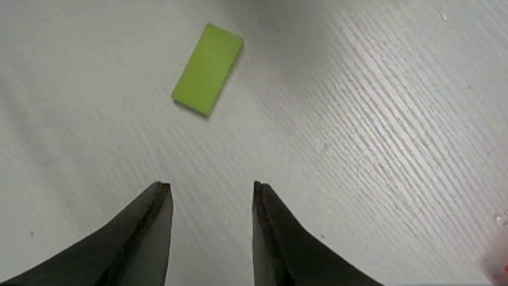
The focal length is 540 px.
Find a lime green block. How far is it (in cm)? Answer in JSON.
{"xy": [210, 63], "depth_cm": 31.9}
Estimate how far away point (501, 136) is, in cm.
30.2
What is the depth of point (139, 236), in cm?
10.5
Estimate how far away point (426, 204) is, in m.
0.304
